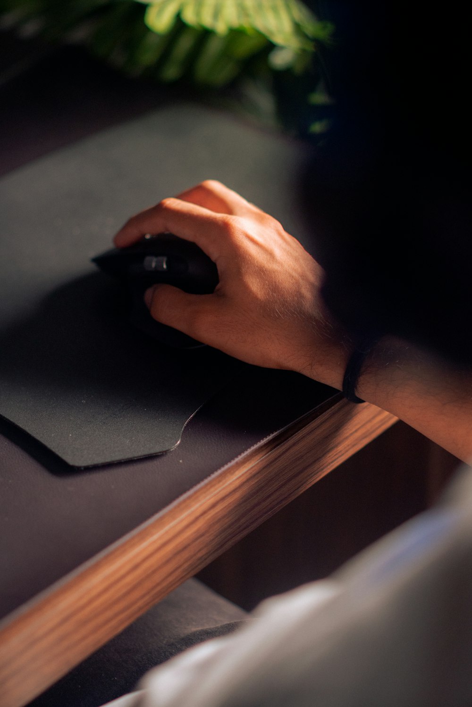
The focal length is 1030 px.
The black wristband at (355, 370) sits 28.6in from the camera.
